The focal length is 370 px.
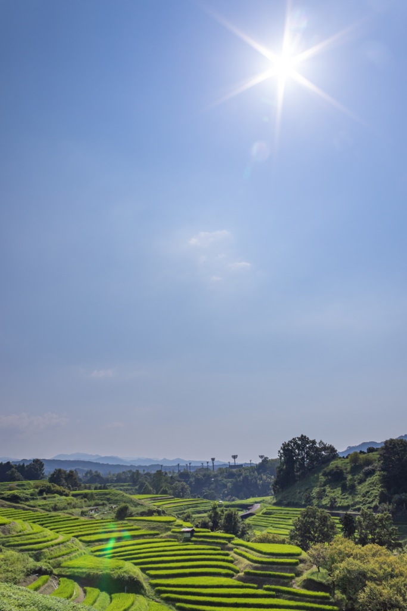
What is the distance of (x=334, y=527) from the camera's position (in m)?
53.4

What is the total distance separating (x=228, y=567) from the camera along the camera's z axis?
146ft

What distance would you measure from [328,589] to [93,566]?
85.7ft

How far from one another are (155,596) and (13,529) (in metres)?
30.3

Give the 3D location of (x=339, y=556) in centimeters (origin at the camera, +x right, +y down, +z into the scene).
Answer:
(1341, 2462, 3656)

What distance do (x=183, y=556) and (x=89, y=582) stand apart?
12.5 m

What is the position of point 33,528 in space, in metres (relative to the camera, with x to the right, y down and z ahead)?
(-27.48, 35.89, 60.00)

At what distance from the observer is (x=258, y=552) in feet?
155

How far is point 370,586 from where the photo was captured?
1193 inches

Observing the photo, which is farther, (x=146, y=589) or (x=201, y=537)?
(x=201, y=537)

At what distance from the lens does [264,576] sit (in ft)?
135

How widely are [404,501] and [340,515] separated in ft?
41.1

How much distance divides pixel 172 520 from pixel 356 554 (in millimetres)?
43851

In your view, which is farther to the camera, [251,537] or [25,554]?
[251,537]

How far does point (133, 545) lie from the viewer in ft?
175

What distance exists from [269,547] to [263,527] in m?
33.4

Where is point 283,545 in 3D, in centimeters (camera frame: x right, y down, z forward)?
(1086, 3237, 5022)

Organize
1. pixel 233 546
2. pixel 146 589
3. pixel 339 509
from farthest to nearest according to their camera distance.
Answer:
pixel 339 509, pixel 233 546, pixel 146 589

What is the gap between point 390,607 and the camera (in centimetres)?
2908

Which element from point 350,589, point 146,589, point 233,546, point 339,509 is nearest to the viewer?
point 350,589

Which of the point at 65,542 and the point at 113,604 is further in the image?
the point at 65,542

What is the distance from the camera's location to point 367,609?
99.4 ft

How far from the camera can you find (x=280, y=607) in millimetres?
34375
